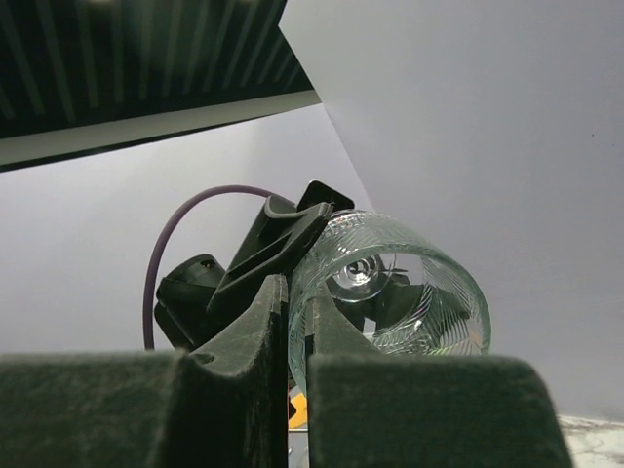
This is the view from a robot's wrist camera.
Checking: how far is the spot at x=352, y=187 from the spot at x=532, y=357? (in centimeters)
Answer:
59.2 centimeters
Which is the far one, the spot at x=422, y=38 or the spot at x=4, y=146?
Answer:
the spot at x=4, y=146
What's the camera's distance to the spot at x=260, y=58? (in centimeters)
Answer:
277.0 centimeters
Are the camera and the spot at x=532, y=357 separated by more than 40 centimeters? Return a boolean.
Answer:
true
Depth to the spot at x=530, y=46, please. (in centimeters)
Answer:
58.9 centimeters
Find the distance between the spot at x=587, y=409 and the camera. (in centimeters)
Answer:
74.0 centimeters
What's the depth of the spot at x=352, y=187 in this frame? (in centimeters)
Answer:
106.3 centimeters
